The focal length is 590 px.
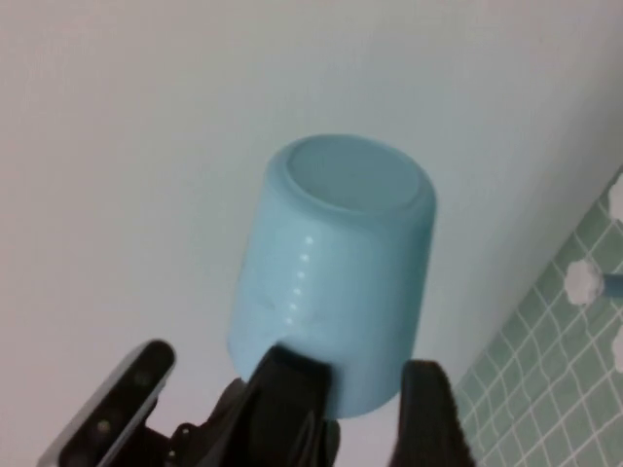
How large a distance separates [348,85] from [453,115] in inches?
3.51

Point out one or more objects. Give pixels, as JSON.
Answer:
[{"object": "cup", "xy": [336, 273]}, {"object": "stand knob", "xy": [584, 277]}]

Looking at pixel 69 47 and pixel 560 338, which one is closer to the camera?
pixel 69 47

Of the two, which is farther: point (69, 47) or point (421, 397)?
point (69, 47)

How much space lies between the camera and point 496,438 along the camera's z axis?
2.474ft

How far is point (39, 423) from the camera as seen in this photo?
76.9 centimetres

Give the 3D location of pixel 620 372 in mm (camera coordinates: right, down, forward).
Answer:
(285, 118, 534)

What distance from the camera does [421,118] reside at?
0.48 m

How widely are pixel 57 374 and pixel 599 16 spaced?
2.179 feet

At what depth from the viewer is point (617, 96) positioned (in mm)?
470

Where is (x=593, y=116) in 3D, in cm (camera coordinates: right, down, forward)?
(23.6, -10.2, 48.4)

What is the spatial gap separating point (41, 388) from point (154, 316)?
0.665ft

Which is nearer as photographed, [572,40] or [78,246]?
[572,40]

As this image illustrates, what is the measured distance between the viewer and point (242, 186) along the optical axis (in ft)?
1.77

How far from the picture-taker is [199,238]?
0.58 metres

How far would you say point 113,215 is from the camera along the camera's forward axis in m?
0.56

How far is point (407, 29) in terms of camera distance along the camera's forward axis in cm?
42.3

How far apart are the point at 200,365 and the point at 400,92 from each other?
401 millimetres
